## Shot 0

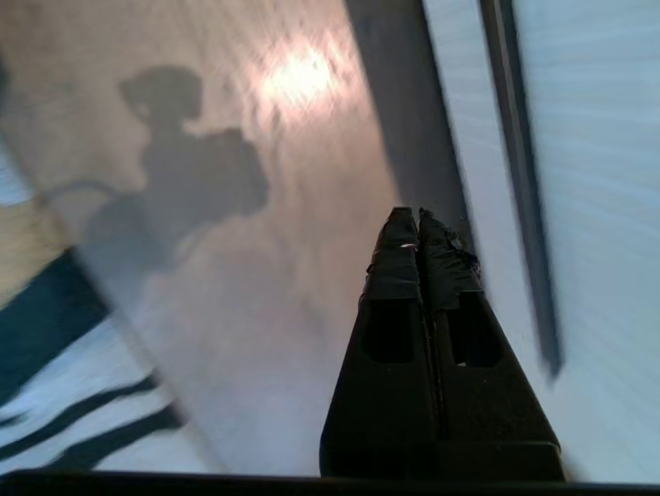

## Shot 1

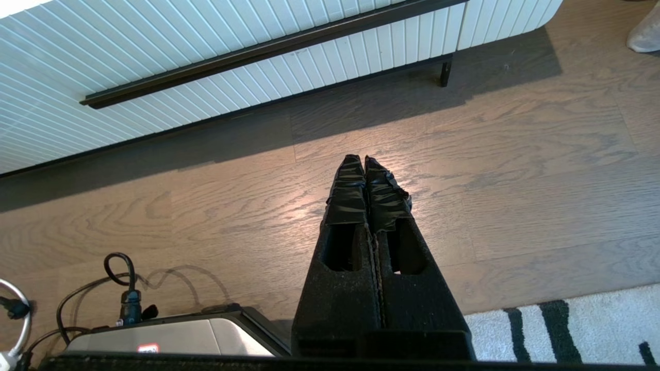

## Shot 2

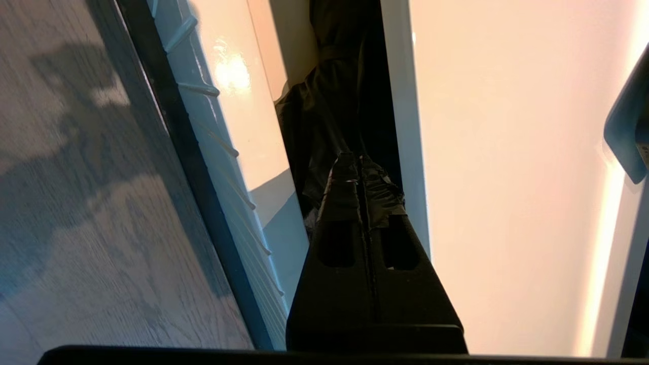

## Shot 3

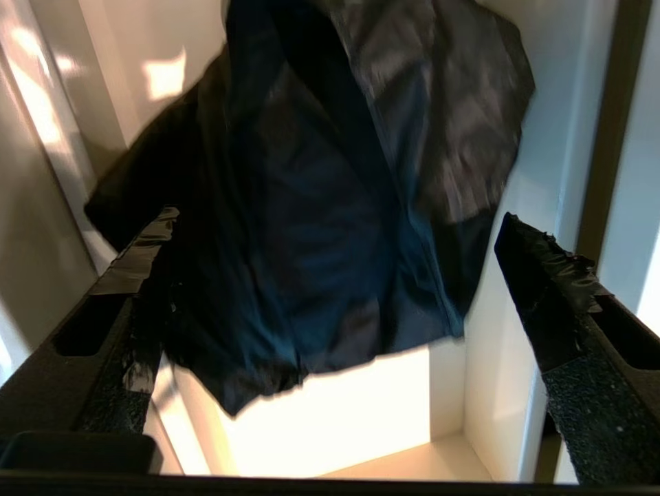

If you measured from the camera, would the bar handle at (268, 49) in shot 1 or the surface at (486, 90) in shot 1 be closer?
bar handle at (268, 49) in shot 1
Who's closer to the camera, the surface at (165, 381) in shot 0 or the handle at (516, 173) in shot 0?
handle at (516, 173) in shot 0
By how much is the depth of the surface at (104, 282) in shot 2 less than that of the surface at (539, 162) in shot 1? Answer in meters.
0.094
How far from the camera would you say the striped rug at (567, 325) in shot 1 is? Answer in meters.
0.523
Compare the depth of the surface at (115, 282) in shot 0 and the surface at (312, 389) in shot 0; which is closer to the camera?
surface at (115, 282) in shot 0
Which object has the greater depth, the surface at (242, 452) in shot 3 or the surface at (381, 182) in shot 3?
surface at (242, 452) in shot 3
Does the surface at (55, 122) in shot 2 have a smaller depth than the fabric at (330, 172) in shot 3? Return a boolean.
false
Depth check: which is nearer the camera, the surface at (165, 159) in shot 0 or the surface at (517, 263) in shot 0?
surface at (517, 263) in shot 0
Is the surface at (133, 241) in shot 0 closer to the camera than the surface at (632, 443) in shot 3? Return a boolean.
false
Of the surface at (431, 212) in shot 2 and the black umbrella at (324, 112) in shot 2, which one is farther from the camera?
black umbrella at (324, 112) in shot 2
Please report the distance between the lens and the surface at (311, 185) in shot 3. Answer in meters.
0.147
